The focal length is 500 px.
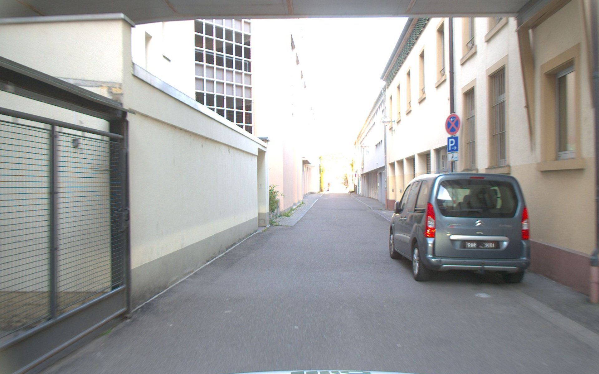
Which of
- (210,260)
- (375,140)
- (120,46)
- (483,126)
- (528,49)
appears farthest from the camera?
(375,140)

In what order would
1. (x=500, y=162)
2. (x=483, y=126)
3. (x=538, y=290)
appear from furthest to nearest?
(x=483, y=126)
(x=500, y=162)
(x=538, y=290)

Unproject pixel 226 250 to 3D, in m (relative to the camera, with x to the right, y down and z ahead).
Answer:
(-1.77, 1.44, 11.49)

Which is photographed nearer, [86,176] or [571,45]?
[86,176]

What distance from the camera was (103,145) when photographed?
5966 mm

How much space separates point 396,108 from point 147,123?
22818 millimetres

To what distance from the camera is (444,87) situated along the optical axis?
54.0 feet

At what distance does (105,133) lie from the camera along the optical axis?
5.97 m

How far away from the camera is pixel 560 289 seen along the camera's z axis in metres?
7.56

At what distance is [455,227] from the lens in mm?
7965

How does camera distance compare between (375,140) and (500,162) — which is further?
(375,140)

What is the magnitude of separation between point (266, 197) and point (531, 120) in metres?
11.1

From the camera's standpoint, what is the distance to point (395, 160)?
2864cm

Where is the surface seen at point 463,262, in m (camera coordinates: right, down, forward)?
(2.50, 1.18, 7.94)

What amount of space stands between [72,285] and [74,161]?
141cm

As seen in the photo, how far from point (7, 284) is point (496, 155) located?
32.7ft

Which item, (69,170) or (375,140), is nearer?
(69,170)

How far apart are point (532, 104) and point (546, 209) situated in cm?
181

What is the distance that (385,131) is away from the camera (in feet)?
108

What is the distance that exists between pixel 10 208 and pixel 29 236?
38 centimetres

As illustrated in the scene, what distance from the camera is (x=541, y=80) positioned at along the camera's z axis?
8870mm

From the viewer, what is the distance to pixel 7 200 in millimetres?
6070

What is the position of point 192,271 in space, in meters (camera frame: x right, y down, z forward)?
(-1.94, 1.45, 8.75)
